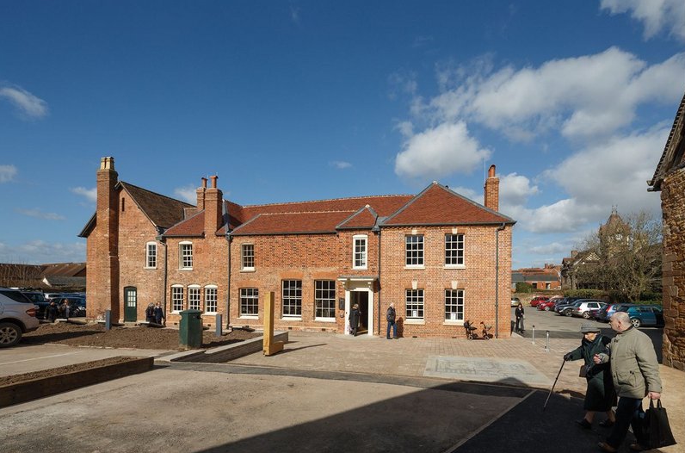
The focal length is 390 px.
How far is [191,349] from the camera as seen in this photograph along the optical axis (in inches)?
539

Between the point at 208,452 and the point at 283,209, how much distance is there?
2264 centimetres

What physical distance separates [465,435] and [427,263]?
1389cm

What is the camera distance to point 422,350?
1514 centimetres

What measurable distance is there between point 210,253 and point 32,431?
735 inches

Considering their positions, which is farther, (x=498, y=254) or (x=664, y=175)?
(x=498, y=254)

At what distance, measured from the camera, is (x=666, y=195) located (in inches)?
499

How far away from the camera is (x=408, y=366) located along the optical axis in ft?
39.8

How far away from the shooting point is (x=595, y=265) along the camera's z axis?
139 ft

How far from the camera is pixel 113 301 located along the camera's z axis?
2559 centimetres

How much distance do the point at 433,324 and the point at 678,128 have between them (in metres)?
12.3

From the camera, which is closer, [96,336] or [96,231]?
[96,336]

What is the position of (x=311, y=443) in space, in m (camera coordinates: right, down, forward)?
(-0.47, 3.26, 5.89)

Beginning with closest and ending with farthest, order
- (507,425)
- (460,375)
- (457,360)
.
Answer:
(507,425) → (460,375) → (457,360)

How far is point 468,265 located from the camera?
19.4 m

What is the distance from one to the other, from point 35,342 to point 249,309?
33.6 ft

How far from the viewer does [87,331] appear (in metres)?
19.2

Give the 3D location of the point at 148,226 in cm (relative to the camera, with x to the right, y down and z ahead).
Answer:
(-1289, -2, 2606)

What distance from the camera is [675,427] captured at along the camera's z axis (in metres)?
6.82

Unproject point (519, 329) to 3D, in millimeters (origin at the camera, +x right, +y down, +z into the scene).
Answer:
(10126, 5893, 22389)

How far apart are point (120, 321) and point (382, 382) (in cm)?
2251

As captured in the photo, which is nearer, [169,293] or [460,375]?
[460,375]

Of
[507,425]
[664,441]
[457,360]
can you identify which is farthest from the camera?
[457,360]
